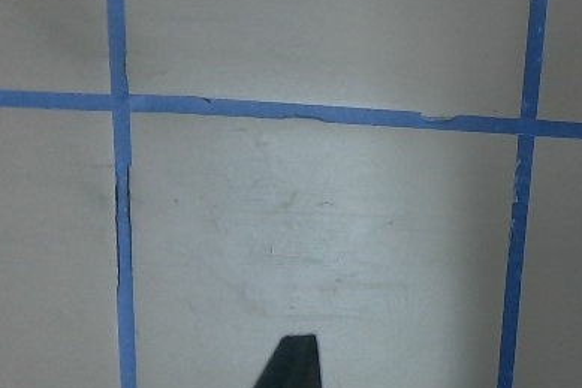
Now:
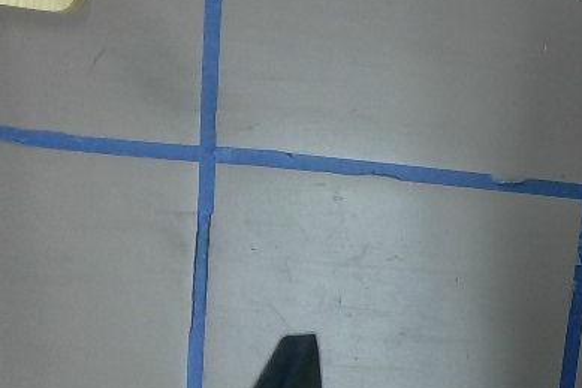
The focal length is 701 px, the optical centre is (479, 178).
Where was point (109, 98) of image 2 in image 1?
[11, 46]
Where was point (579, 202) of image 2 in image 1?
[514, 138]
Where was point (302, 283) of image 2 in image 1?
[231, 234]
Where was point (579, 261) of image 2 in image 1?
[516, 198]
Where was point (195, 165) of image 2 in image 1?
[108, 115]
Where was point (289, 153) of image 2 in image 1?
[206, 98]
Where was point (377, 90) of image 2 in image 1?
[295, 27]
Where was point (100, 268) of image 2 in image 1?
[18, 227]
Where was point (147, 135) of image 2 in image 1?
[54, 85]
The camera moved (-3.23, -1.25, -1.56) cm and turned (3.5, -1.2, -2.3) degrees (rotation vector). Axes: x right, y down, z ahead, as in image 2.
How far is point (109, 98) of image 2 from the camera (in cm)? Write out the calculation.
Match in image 1: (11, 46)
Lens distortion: small
Corrected for the turn = (11, 46) rotated by (-3.5, 1.2, 2.3) degrees = (41, 73)
Shift in x = 41 − 109 = -68 px
Pixels from centre = 41 − 479 = -438 px
Depth = (focal length × move right − pixels from centre × move ahead) / shift = (701 × (-3.23) − (-438) × (-1.56)) / (-68) = (-2264.23 − 683.28) / (-68) = -2947.51 / (-68) = 43.3 cm
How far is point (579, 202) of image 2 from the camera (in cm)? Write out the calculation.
Match in image 1: (514, 138)
Lens distortion: small
Corrected for the turn = (514, 138) rotated by (-3.5, 1.2, 2.3) degrees = (529, 183)
Shift in x = 529 − 579 = -50 px
Pixels from centre = 529 − 479 = 50 px
Depth = (focal length × move right − pixels from centre × move ahead) / shift = (701 × (-3.23) − 50 × (-1.56)) / (-50) = (-2264.23 − (-78)) / (-50) = -2186.23 / (-50) = 43.7 cm
